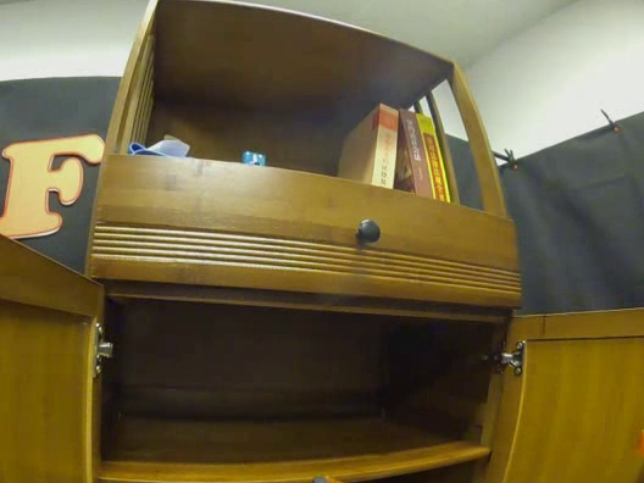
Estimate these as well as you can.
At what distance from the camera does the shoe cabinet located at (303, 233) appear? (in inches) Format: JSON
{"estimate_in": 15.7}

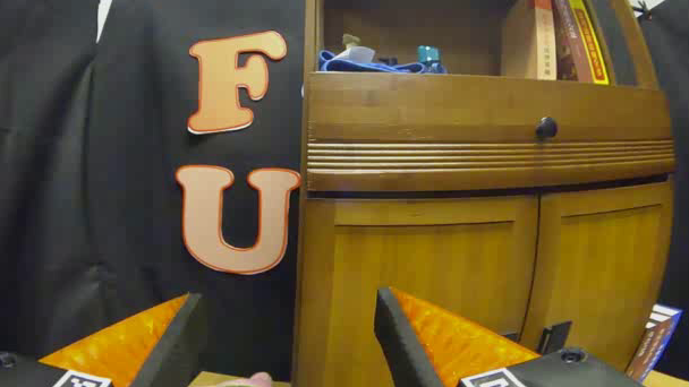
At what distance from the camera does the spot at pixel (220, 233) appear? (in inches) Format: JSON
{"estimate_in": 33.7}

